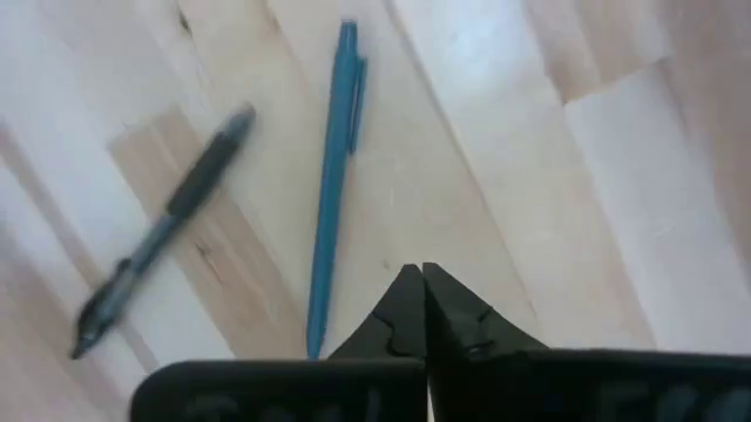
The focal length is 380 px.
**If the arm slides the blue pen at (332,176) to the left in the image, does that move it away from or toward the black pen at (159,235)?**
toward

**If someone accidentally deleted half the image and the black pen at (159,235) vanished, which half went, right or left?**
left

